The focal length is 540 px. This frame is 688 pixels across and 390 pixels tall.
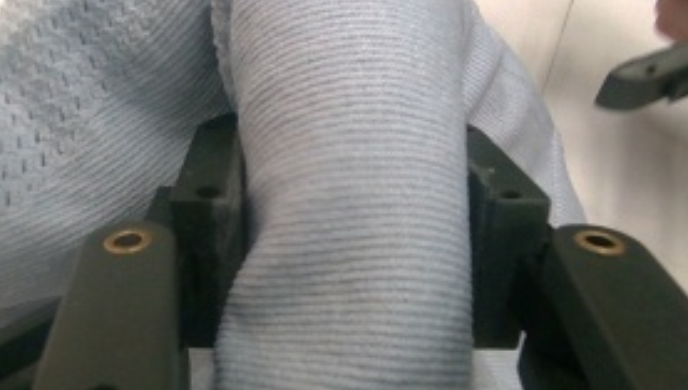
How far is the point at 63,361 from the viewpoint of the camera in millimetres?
55

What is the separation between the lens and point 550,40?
0.34m

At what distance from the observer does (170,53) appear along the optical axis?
9.8 cm

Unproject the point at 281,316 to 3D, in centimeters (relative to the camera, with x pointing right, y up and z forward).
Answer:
(-0.9, -1.7, 7.6)

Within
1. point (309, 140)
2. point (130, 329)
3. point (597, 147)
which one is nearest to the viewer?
point (130, 329)

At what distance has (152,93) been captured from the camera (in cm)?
10.0

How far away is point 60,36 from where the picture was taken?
97 mm

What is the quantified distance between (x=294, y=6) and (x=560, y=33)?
30.5 centimetres

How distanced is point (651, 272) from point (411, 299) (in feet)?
0.11

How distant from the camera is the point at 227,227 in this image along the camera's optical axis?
0.08m

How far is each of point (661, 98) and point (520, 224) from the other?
14.9 cm

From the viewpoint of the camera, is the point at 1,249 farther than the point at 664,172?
No

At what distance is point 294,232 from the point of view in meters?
0.08

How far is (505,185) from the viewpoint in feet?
0.29

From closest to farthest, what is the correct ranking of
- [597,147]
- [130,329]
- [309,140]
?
[130,329] < [309,140] < [597,147]

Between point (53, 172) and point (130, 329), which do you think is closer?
point (130, 329)

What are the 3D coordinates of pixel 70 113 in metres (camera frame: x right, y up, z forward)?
(-0.052, 0.016, 0.099)

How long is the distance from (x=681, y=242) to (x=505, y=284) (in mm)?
241

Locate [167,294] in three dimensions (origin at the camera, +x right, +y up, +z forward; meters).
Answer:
(-0.022, -0.013, 0.066)

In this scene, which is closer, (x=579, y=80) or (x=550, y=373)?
(x=550, y=373)

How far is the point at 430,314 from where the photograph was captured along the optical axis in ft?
0.24

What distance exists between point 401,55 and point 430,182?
0.068ft

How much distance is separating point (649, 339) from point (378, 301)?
0.03 meters
